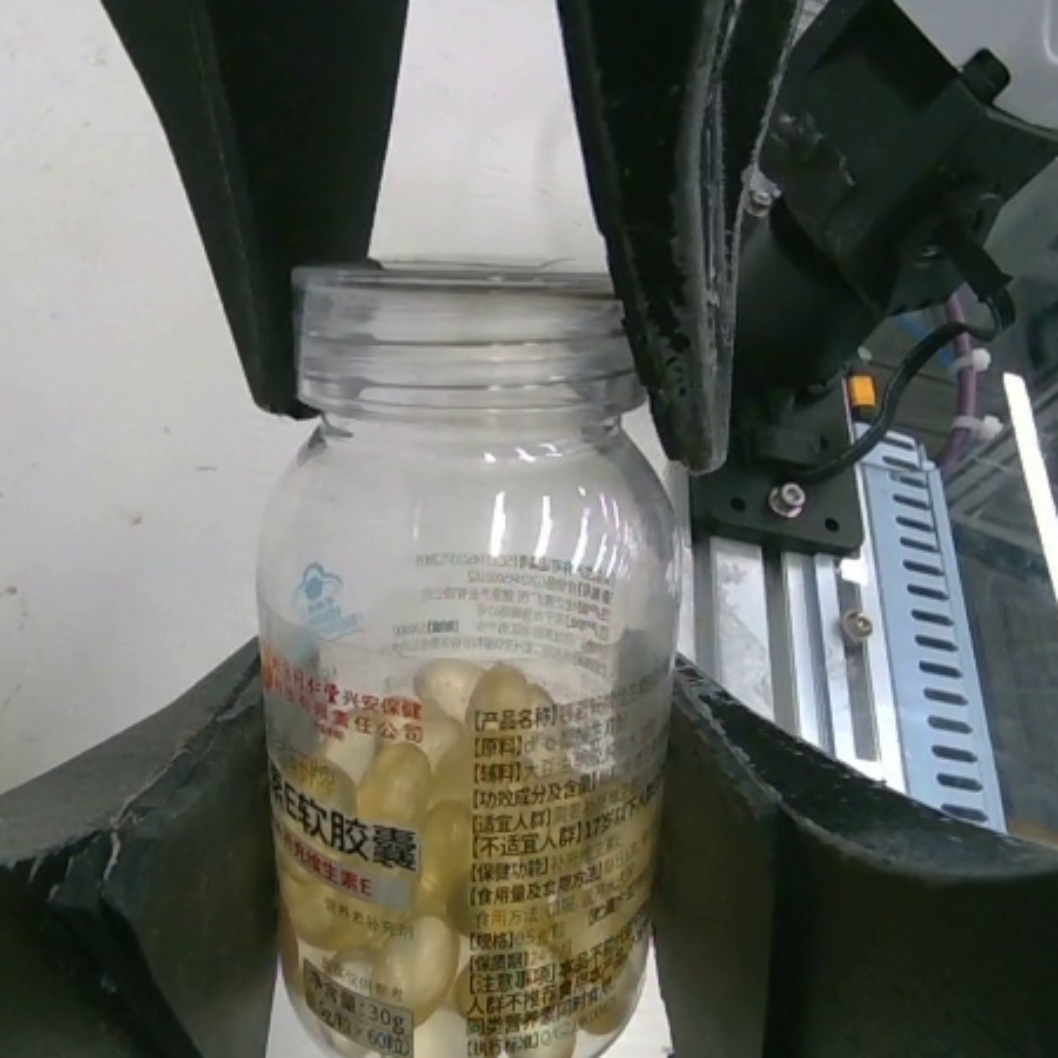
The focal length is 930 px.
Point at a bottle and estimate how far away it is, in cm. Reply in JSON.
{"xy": [471, 537], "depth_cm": 9.1}
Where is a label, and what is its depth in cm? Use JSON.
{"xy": [382, 1028], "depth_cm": 10.5}
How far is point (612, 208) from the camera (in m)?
0.08
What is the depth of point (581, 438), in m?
0.09
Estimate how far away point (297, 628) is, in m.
0.10
